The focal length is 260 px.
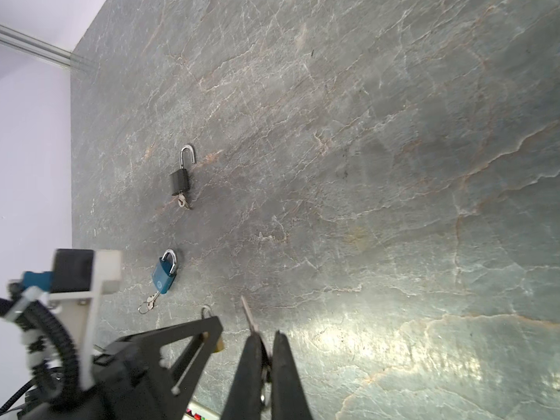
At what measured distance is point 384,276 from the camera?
20.9 centimetres

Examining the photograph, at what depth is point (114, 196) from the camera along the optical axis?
0.500 m

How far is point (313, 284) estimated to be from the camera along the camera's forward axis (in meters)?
0.244

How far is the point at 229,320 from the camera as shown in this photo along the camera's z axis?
0.308 metres

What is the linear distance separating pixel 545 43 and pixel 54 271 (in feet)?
1.121

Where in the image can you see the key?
(249, 314)

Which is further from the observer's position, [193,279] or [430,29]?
[193,279]

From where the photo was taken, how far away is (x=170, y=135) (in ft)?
1.259

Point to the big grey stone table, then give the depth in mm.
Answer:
(410, 179), 199 mm

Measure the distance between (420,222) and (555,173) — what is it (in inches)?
2.85

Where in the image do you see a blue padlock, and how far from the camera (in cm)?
(164,275), 36.6 cm

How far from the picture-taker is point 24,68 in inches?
25.36

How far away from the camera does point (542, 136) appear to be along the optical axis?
16.0 cm

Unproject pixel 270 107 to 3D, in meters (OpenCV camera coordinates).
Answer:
(-0.010, -0.102, 0.273)

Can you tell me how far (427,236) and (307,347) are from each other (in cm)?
14.1

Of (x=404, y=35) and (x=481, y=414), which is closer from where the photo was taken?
(x=481, y=414)

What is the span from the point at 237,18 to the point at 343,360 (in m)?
0.359

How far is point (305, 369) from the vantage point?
0.250m

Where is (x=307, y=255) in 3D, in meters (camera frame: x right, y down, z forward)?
(0.025, 0.040, 0.248)

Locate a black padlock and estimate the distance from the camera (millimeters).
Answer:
(179, 179), 353 millimeters

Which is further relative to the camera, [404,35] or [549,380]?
[404,35]
